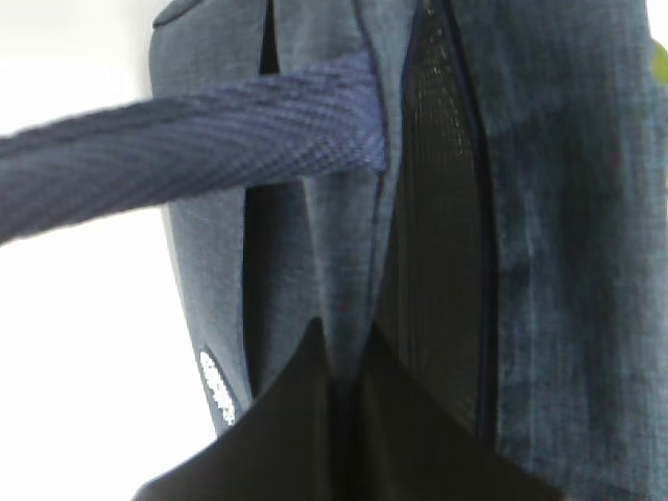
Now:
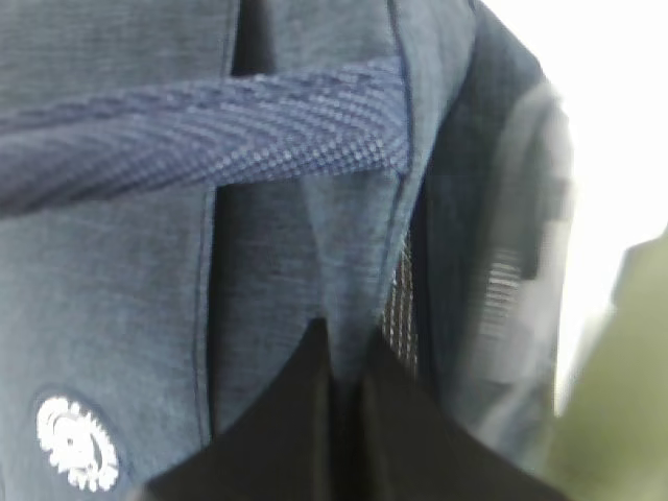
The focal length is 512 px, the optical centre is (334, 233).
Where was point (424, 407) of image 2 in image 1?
on the gripper
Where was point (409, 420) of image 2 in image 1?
on the gripper
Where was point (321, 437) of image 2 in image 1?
on the gripper
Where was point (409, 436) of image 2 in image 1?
on the gripper
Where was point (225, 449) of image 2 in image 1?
on the gripper
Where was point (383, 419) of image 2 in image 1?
on the gripper
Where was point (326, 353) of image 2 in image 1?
on the gripper
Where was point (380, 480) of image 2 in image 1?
on the gripper
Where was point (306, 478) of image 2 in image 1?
on the gripper
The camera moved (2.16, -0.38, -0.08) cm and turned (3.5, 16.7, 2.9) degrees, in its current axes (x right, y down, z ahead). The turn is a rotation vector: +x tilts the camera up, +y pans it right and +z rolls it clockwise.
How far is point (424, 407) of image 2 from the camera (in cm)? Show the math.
Match in image 1: it moves with the camera, so can't triangulate
Depth by eye ≈ 8.1 cm
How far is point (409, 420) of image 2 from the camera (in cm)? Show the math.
Match in image 1: it moves with the camera, so can't triangulate
Depth by eye ≈ 7.7 cm
